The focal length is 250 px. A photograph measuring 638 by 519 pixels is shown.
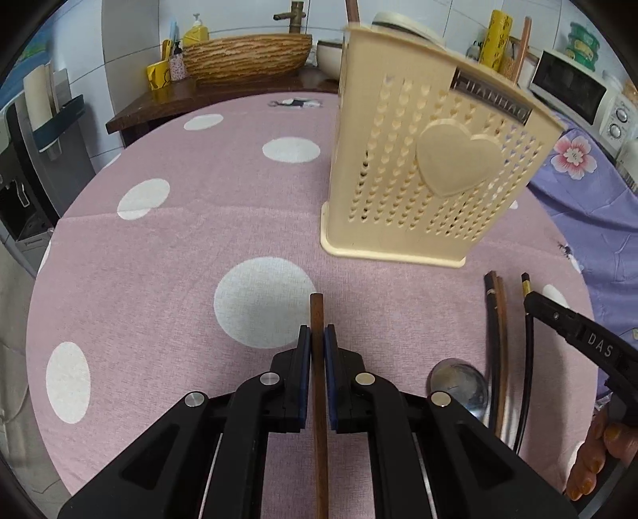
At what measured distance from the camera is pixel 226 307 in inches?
6.13

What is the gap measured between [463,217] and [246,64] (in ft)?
1.975

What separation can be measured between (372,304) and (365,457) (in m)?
0.103

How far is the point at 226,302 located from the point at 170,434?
112 mm

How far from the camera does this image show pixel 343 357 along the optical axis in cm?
9.4

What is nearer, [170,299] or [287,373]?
[287,373]

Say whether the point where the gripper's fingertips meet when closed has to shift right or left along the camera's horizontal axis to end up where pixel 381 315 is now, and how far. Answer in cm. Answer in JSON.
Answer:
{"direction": "right", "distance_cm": 4.4}

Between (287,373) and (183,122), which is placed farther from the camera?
(183,122)

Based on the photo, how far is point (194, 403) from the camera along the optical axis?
0.062m

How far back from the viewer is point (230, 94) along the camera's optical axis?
445 mm

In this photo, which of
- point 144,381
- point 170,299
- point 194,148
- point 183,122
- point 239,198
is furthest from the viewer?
point 183,122

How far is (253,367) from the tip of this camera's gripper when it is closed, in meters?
0.046

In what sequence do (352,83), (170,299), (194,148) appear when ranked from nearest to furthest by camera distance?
(352,83)
(170,299)
(194,148)

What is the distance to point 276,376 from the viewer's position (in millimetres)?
79

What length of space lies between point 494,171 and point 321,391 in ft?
0.523

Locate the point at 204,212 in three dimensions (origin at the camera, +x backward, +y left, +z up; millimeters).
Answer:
(-203, 104, 51)

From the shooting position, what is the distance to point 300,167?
255mm

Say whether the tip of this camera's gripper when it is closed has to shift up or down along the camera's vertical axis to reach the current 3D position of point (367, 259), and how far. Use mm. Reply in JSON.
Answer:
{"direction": "up", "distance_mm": 42}

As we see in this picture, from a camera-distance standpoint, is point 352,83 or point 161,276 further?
point 161,276

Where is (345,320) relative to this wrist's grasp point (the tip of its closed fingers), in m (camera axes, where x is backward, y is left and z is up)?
(-0.029, -0.018, 0.000)

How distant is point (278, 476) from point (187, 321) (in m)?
0.115

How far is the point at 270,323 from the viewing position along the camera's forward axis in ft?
0.504

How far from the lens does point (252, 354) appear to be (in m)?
0.140

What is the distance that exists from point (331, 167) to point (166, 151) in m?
0.266

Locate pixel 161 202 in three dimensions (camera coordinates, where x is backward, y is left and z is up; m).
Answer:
(-0.208, 0.162, 0.069)

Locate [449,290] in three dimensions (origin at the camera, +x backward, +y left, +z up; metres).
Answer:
(-0.182, -0.108, -0.018)

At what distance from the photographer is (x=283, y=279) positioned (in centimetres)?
17.3
